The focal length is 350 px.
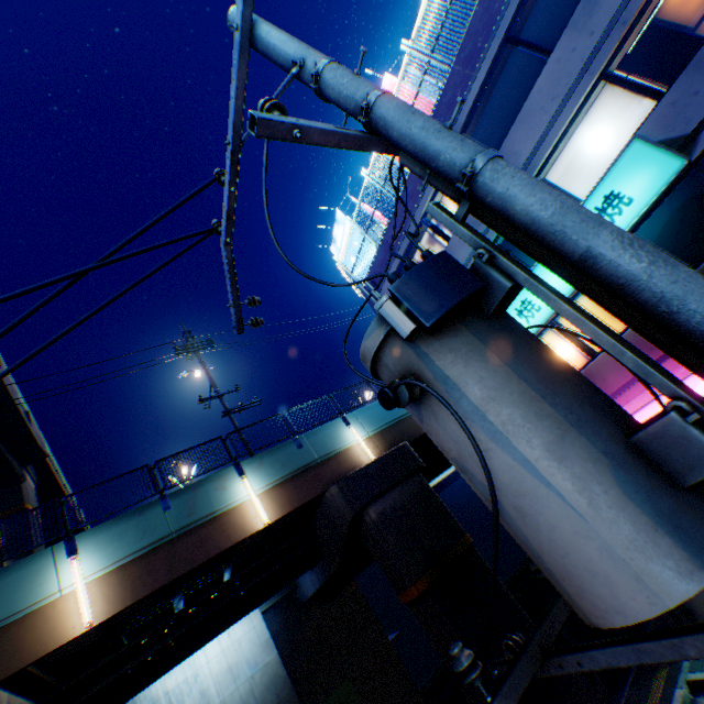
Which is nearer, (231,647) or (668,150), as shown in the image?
(668,150)

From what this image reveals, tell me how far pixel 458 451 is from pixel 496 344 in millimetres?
544

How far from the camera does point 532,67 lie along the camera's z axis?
10016 mm

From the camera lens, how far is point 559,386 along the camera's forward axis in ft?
5.06

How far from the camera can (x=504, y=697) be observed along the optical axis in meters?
1.86

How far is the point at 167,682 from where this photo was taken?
14945mm

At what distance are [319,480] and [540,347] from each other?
13382 millimetres

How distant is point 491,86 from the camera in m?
10.9

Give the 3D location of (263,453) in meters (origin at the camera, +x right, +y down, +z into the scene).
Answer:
(-3.49, 4.02, 13.89)

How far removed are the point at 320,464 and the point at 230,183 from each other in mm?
12637

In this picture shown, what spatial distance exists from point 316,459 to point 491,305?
45.0 ft

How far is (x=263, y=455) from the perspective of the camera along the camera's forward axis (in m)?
13.8

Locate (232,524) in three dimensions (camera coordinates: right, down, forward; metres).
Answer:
(-4.02, 5.80, 11.87)

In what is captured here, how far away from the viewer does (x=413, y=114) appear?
1829 mm

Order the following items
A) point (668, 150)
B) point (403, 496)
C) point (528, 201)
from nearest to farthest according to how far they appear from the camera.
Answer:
1. point (528, 201)
2. point (668, 150)
3. point (403, 496)

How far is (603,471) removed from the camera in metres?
1.36

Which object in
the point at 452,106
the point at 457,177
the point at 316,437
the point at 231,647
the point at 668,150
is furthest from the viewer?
the point at 231,647

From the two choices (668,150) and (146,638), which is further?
(146,638)

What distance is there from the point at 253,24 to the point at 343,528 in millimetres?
13915

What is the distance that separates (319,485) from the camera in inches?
541

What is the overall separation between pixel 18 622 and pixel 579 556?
1335 centimetres

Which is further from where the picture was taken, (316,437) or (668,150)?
(316,437)

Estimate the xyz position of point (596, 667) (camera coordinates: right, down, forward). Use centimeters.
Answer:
(125, 162, 180)
